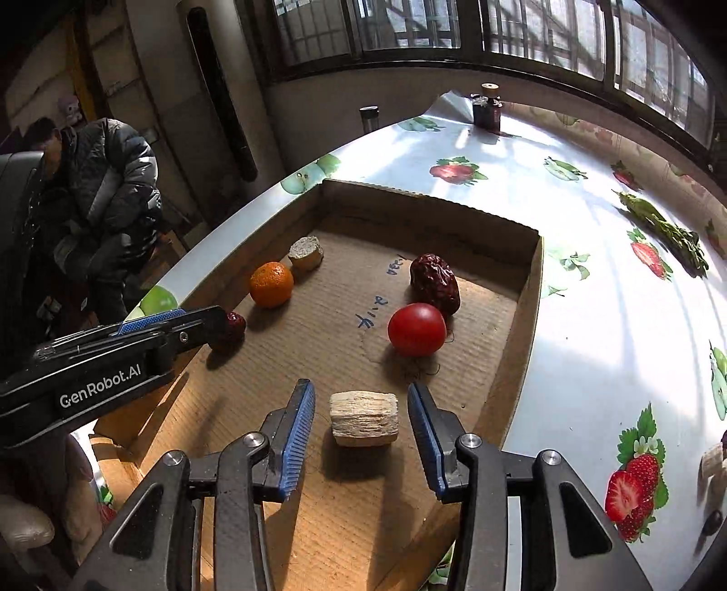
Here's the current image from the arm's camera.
Q: I'd like the distance from the camera to the spot at pixel [490, 137].
A: 38.1 cm.
Q: Which is farther from the spot the photo was taken from, the spot at pixel [531, 153] or the spot at pixel [254, 467]?
A: The spot at pixel [531, 153].
Q: What distance separates the spot at pixel [409, 197] from the spot at pixel [365, 550]?
A: 23.6 cm.
Q: Give the depth of the spot at pixel [402, 447] relative to the camera.
A: 13.2 cm.
Q: Note to self: check how much farther the spot at pixel [459, 82] is from the camera than the spot at pixel [409, 197].
A: 61.2 cm.
